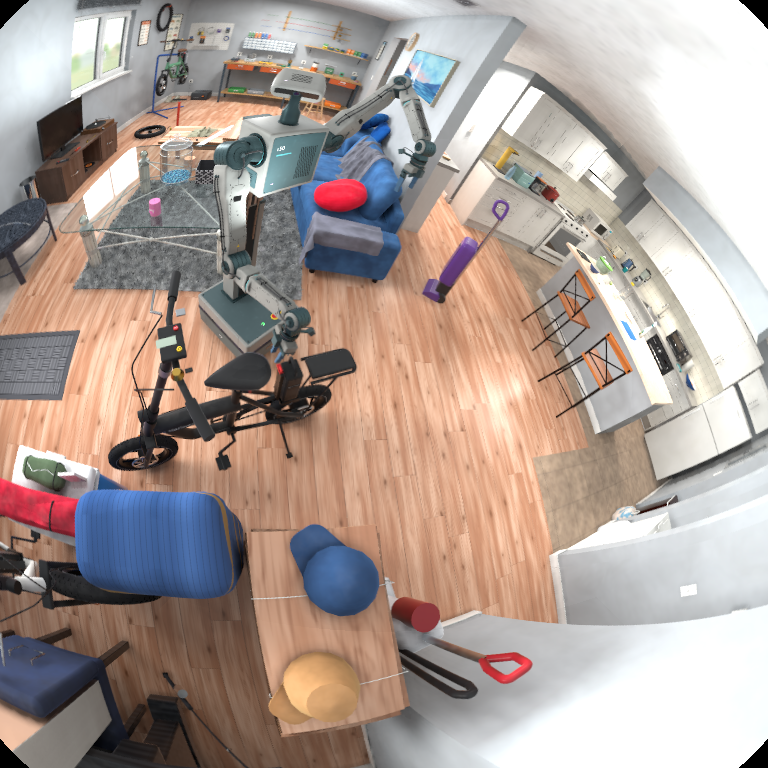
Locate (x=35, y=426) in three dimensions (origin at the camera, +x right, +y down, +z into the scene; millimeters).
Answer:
(-2091, 255, 1036)

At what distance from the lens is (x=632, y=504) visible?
8.965ft

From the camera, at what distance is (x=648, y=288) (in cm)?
389.1

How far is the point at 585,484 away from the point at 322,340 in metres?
2.730

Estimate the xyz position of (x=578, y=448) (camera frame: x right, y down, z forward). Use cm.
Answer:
(195.4, 64.8, 270.8)

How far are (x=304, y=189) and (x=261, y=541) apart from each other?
2.599 m

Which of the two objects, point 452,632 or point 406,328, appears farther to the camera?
point 406,328

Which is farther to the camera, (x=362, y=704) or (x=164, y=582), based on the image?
(x=362, y=704)

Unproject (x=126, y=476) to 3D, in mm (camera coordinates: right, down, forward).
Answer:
(-1374, 494, 1237)

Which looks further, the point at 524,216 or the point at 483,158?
the point at 524,216

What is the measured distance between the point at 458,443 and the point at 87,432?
241.6 centimetres

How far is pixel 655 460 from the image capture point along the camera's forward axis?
10.583 feet

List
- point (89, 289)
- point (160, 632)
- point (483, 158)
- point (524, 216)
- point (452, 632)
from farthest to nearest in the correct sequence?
1. point (524, 216)
2. point (483, 158)
3. point (89, 289)
4. point (452, 632)
5. point (160, 632)

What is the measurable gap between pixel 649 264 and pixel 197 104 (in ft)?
28.473

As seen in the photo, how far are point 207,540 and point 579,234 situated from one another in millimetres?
5667

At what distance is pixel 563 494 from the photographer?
2.349 metres

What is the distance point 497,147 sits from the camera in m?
3.257

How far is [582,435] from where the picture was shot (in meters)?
2.830

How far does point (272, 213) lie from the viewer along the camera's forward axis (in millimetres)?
2550

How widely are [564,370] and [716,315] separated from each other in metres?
2.950

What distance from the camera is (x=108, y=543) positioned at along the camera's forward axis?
442 millimetres

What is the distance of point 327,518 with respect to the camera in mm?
1600

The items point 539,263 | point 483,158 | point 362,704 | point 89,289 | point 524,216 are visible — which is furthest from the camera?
point 539,263
